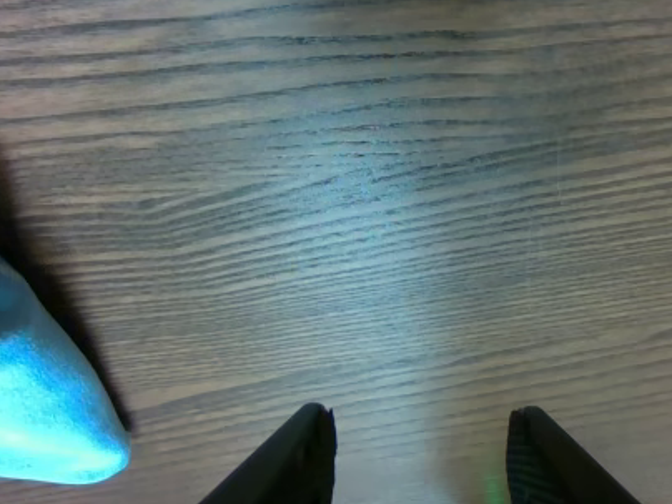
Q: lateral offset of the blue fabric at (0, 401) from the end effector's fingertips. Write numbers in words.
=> fourteen centimetres left
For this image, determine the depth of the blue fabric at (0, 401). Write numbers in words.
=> eighteen centimetres
